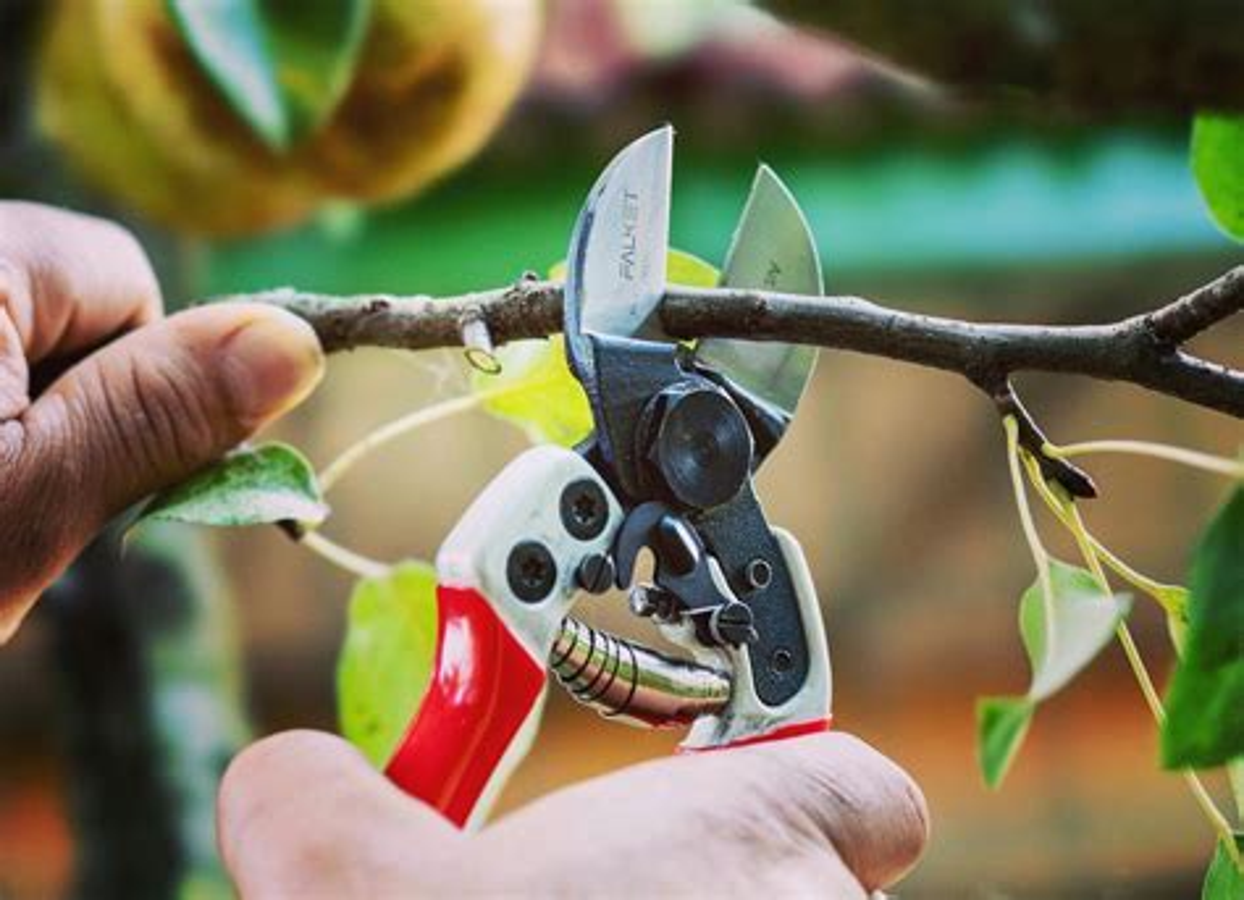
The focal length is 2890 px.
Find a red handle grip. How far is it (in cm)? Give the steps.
Location: (471, 709)
Edge pixels: (447, 817), (492, 607)
Apparent size = √((492 - 447)² + (817 - 607)²) = 215 px
True size ≈ 3.7 cm
Distance from the camera = focal length × true size / apparent size = 2890 × 3.7 / 215 = 49.7 cm
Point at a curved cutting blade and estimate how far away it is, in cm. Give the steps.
Location: (620, 250)
Edge pixels: (586, 379), (652, 132)
Apparent size = √((652 - 586)² + (379 - 132)²) = 256 px
True size ≈ 4.7 cm
Distance from the camera = focal length × true size / apparent size = 2890 × 4.7 / 256 = 53.1 cm
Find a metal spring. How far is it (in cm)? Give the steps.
Location: (633, 678)
Edge pixels: (549, 654), (725, 704)
Apparent size = √((725 - 549)² + (704 - 654)²) = 183 px
True size ≈ 3.3 cm
Distance from the camera = focal length × true size / apparent size = 2890 × 3.3 / 183 = 52.1 cm
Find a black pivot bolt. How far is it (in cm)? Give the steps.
Location: (699, 447)
Edge pixels: (681, 389), (717, 505)
Apparent size = √((717 - 681)² + (505 - 389)²) = 121 px
True size ≈ 2.2 cm
Distance from the camera = focal length × true size / apparent size = 2890 × 2.2 / 121 = 52.5 cm
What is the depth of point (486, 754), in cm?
50.4
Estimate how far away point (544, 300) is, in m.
0.552
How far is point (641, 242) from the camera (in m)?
0.535
